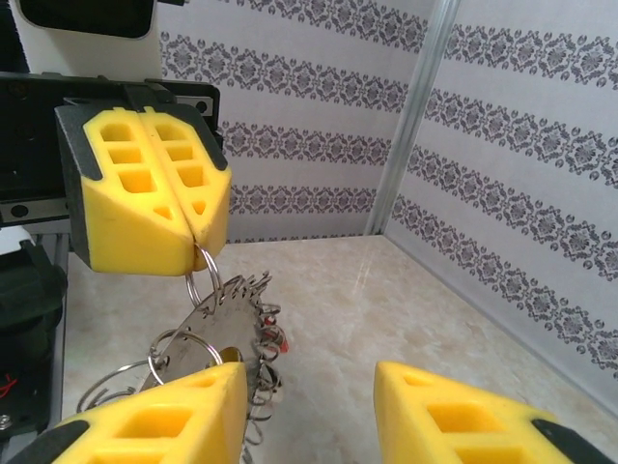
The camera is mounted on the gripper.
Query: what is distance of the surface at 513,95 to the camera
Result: 0.725 m.
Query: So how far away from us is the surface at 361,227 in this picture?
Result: 1.051 m.
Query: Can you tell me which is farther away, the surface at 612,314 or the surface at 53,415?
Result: The surface at 612,314.
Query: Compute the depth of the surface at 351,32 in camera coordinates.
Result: 0.766 m.
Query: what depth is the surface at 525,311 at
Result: 0.718 m.
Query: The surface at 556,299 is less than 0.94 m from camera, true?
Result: Yes.
